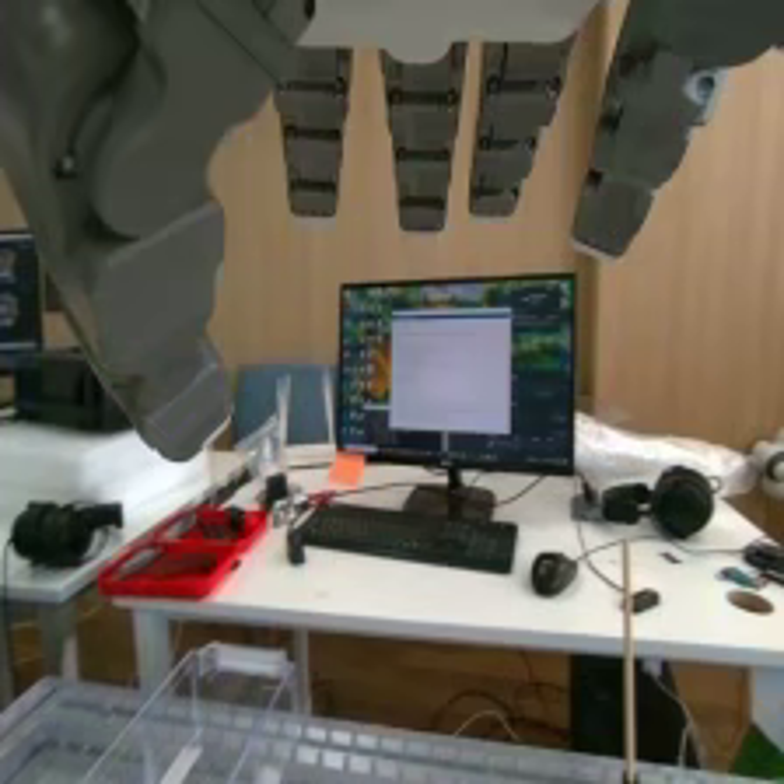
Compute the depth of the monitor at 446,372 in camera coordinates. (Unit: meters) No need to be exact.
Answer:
1.08m
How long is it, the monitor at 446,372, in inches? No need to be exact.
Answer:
21in
